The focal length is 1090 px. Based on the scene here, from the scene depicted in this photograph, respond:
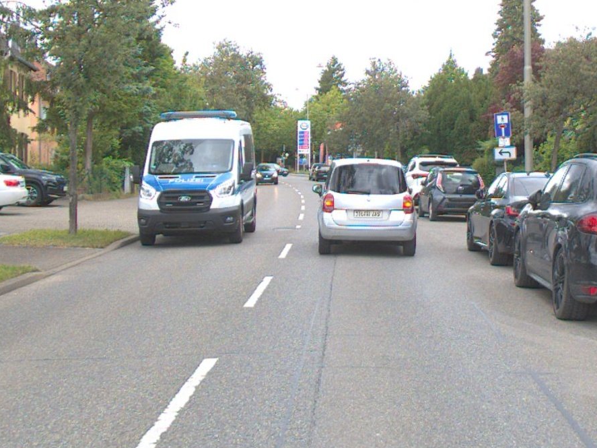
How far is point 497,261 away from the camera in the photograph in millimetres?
16939

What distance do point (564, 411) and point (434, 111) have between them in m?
64.8

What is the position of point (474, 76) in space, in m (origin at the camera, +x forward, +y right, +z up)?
(70.57, 11.59, 9.25)

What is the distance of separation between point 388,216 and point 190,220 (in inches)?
211

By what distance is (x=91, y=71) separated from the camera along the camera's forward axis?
73.6 feet

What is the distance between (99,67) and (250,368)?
1487cm

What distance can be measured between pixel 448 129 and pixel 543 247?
177ft

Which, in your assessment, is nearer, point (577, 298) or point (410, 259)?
point (577, 298)

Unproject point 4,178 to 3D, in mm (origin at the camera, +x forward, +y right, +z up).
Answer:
(29668, -7811, 1167)

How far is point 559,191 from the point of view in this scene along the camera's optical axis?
12264mm

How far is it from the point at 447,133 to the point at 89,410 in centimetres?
6028

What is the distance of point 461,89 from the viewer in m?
69.6

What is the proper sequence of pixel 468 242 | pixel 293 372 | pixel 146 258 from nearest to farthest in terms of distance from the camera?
pixel 293 372, pixel 146 258, pixel 468 242

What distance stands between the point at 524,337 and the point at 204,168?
44.1 ft

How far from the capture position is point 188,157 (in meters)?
23.6

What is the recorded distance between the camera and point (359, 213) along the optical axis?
17472 millimetres

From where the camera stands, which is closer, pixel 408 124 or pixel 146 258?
pixel 146 258

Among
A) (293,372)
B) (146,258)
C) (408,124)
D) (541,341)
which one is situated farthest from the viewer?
(408,124)

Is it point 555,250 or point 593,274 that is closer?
point 593,274

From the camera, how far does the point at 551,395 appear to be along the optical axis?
7.30 meters

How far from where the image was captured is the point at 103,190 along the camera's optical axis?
142 feet

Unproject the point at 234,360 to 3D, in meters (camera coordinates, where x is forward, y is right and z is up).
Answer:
(8.70, -0.50, -1.01)

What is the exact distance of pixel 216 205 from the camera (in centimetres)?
2138
